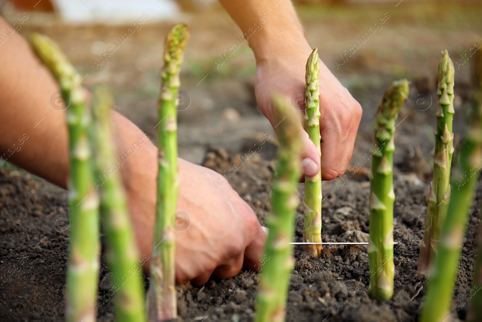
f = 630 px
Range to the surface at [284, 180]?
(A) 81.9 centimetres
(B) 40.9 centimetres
(B) 40.9 centimetres
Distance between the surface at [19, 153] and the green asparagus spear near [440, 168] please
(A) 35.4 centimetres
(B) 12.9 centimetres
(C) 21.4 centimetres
(A) 35.4 centimetres
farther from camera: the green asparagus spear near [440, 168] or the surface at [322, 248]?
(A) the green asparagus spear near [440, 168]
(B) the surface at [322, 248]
(B) the surface at [322, 248]
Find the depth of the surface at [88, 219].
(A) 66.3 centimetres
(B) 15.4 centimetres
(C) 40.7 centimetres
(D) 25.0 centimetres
(C) 40.7 centimetres
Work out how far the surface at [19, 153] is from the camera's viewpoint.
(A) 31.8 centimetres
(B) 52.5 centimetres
(B) 52.5 centimetres
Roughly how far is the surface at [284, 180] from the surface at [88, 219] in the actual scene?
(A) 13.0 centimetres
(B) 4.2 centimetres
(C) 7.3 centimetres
(A) 13.0 centimetres
